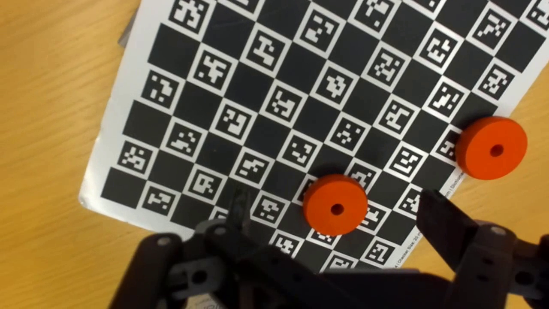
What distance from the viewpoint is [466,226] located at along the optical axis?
124 millimetres

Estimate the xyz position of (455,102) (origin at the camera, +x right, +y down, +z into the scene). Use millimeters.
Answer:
(99, -30, 173)

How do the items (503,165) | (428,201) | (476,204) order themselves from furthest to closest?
(476,204), (503,165), (428,201)

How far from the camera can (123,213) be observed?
180 mm

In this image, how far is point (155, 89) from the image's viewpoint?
158mm

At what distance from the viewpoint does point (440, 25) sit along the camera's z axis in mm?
159

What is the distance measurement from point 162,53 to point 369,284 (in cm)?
13.5

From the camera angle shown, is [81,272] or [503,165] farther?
[81,272]

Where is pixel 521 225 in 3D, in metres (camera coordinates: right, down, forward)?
(0.163, 0.046, 0.209)

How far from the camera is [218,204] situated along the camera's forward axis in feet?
0.60

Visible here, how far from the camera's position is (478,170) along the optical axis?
0.18m

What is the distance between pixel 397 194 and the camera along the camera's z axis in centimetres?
19.0

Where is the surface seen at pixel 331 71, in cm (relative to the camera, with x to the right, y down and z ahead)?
(2.9, -4.4, 16.2)

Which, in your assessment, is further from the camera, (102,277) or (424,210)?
(102,277)

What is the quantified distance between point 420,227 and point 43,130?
216 mm

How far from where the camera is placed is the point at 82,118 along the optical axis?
18.2 cm

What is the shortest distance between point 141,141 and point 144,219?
0.05 meters

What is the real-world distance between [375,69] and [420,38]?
0.086 feet

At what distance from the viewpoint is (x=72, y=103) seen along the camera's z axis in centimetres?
17.9

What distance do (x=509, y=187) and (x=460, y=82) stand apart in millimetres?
83

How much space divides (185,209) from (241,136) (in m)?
0.06

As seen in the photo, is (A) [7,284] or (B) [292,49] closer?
(B) [292,49]

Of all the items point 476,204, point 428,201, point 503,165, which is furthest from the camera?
point 476,204
